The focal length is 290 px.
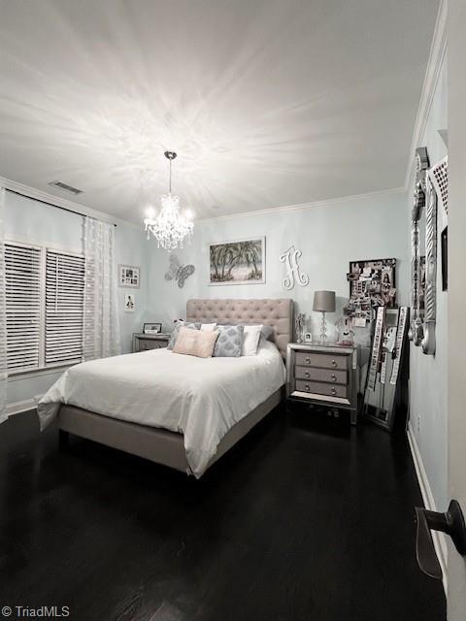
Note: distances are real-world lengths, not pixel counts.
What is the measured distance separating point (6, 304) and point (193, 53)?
3288 mm

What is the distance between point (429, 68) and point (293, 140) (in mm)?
1014

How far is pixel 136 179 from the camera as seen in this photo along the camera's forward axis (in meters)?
3.22

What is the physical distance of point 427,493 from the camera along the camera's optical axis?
1827mm

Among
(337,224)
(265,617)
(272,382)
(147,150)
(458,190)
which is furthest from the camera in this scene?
(337,224)

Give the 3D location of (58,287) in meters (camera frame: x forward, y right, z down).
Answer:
(3.90, -2.36, -0.31)

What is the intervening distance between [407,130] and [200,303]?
3.28m

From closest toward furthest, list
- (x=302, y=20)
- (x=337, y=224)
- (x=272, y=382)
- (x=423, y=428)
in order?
(x=302, y=20)
(x=423, y=428)
(x=272, y=382)
(x=337, y=224)

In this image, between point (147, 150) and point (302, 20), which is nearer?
point (302, 20)

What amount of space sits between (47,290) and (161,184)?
2.06m

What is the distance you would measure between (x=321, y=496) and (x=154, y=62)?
9.74 ft

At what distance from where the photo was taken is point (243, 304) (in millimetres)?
4297

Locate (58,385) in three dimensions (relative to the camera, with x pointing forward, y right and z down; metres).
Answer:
(2.62, -1.59, 0.69)

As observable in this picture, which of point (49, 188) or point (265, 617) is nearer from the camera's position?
point (265, 617)

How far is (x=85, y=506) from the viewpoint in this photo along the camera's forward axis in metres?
1.83

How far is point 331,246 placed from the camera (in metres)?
3.89

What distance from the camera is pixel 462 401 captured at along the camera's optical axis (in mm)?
469

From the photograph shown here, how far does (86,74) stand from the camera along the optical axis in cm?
182

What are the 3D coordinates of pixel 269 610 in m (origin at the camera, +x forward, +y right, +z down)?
(1.22, 0.15, 1.27)

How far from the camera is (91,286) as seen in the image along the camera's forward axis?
4266mm

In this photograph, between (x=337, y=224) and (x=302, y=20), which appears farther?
(x=337, y=224)

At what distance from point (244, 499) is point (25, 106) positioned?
126 inches

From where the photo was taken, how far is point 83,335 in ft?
13.7
